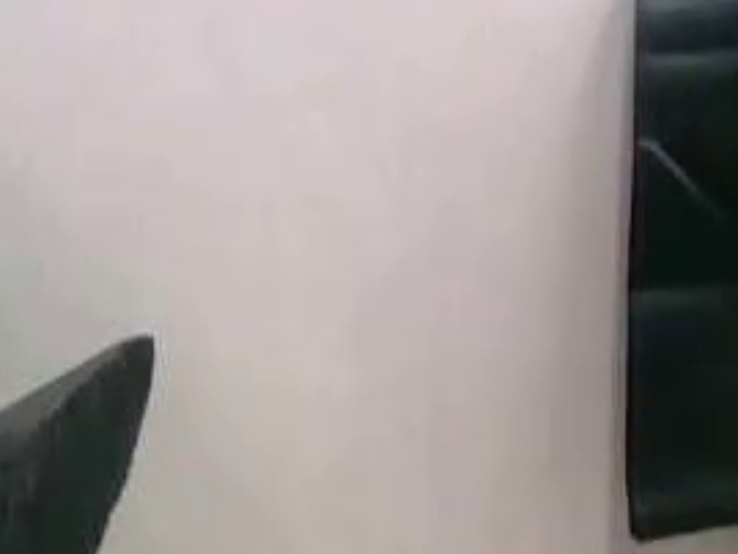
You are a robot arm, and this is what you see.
Question: the camera and the point at 272,377 less than 700 millimeters apart?
Answer: yes

Question: the camera and the point at 344,17 less than 300 millimeters apart?
Answer: no

Question: the camera and the point at 220,525 less than 1000 millimeters apart?
Answer: yes

Question: the camera and the point at 574,349 less than 1200 millimeters apart?
Answer: yes

Question: the camera and the point at 316,357 less than 230 millimeters apart?
Answer: no

